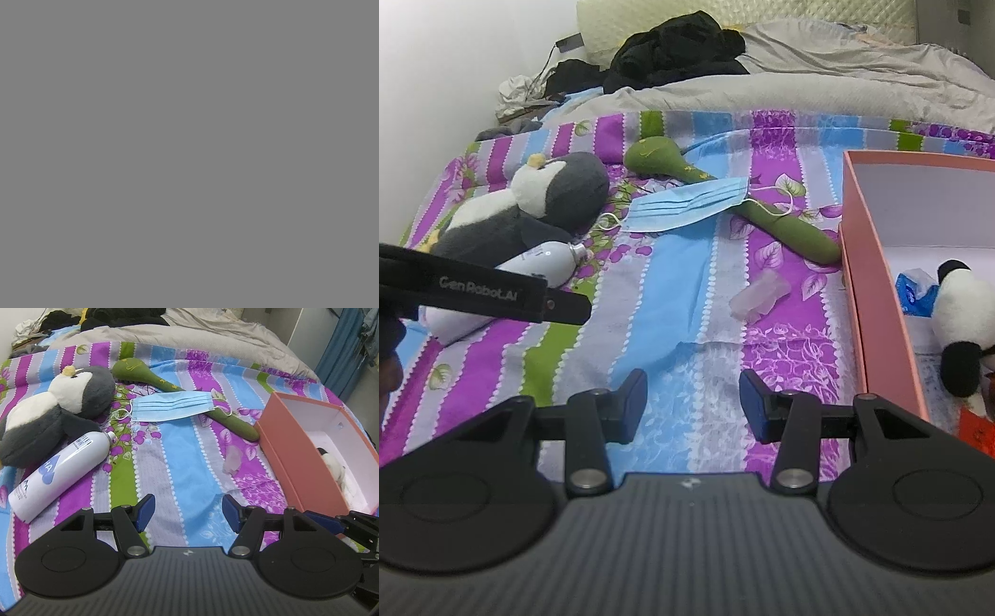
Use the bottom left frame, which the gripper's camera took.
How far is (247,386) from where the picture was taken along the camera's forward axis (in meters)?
0.53

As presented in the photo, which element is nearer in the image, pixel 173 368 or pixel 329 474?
pixel 329 474

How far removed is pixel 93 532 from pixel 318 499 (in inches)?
12.05

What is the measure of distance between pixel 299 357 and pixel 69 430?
2352 mm

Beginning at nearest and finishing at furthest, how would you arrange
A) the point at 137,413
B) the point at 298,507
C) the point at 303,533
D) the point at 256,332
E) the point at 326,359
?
the point at 303,533
the point at 298,507
the point at 137,413
the point at 256,332
the point at 326,359

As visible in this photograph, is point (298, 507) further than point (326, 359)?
No

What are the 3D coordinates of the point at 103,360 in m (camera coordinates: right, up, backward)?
(-0.274, 0.307, -0.455)

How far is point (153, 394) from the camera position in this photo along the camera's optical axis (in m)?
0.40

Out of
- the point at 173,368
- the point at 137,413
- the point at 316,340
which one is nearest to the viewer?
the point at 137,413

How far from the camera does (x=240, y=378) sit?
0.55 metres

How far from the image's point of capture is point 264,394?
52.7 centimetres

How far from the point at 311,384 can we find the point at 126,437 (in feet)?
2.70

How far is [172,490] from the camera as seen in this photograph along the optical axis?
28.9cm

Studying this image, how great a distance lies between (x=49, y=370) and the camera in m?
0.40

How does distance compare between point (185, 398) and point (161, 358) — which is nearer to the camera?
point (185, 398)

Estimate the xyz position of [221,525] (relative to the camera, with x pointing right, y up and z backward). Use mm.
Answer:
(52, -108, -265)

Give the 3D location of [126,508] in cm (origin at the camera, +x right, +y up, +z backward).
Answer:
(-3.8, -3.1, -10.0)

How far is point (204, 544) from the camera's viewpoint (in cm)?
24.3

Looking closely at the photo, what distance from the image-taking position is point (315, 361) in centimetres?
165.1

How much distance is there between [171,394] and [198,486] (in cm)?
22.7

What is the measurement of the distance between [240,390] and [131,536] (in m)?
0.54

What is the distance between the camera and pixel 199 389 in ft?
1.52

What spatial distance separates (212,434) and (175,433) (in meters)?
0.08
